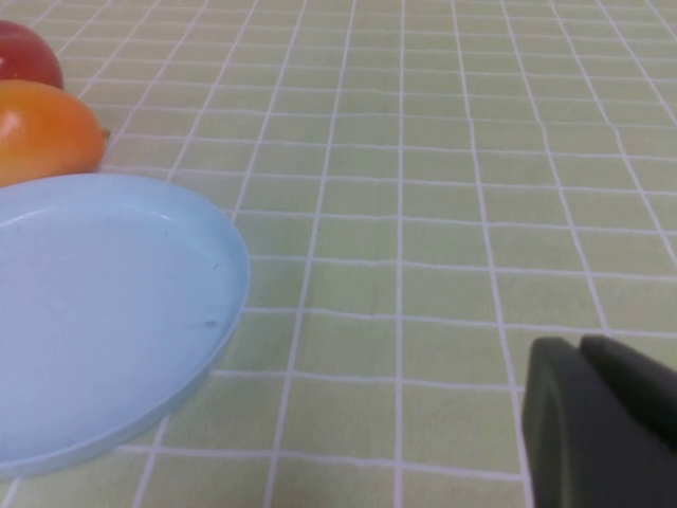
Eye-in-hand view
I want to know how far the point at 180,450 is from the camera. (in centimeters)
26 cm, roughly.
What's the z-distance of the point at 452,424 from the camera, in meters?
The point at 452,424 sits about 0.27 m away.
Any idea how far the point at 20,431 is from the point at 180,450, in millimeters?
Looks like 66 mm.
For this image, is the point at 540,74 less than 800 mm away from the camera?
yes
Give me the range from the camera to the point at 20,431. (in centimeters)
The camera is 27 cm from the point at 20,431.
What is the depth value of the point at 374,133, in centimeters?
Roughly 46 cm.
